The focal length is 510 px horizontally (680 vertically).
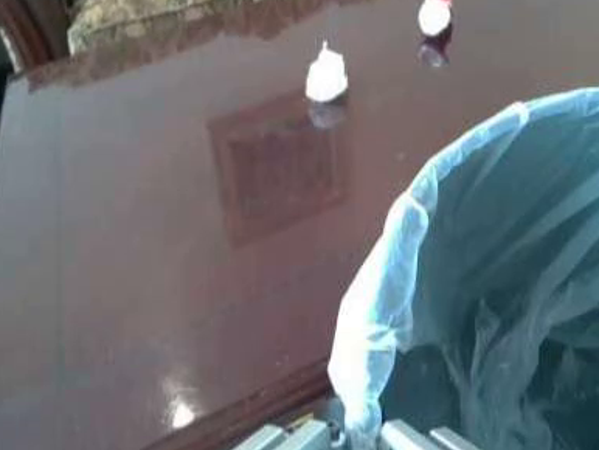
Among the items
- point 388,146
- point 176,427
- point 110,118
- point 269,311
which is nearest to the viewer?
point 176,427

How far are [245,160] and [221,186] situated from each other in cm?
5.6

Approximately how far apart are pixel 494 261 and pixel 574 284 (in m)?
0.055

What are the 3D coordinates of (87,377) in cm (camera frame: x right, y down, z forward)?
(-23.3, 12.7, 56.1)

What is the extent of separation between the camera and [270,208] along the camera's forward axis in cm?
70.0

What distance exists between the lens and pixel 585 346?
0.297 meters

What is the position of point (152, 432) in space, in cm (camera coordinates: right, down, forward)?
(-14.9, 15.9, 51.7)

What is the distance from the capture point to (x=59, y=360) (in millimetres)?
578

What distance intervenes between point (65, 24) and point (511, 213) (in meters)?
1.507

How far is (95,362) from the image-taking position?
0.571 metres

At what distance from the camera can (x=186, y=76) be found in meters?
0.971

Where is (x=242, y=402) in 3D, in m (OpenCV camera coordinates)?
(-0.059, 0.139, 0.525)

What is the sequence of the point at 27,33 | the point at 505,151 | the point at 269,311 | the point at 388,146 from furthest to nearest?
the point at 27,33 > the point at 388,146 > the point at 269,311 > the point at 505,151

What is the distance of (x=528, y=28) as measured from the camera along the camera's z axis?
0.965 meters

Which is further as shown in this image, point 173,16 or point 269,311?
point 173,16

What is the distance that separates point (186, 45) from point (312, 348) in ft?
2.258

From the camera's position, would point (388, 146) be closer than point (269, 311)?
No

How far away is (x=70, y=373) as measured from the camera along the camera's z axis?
1.859ft

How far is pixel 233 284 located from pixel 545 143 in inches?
17.23

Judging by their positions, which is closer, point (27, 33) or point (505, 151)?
point (505, 151)

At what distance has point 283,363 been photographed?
55.1 centimetres

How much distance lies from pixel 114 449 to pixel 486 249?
1.349ft

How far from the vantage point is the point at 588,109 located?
0.238m
